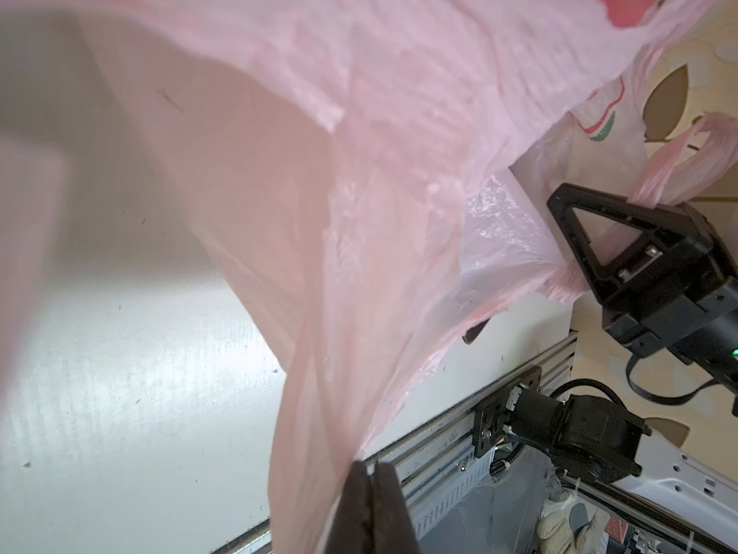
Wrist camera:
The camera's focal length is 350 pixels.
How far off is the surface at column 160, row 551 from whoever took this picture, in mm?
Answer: 189 mm
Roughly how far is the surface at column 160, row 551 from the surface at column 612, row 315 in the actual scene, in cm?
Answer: 30.1 cm
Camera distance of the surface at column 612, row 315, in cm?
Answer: 22.2 cm
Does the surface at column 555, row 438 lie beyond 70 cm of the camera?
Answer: Nope
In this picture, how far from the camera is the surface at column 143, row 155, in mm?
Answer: 156 mm
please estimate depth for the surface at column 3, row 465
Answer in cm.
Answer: 14.1 cm
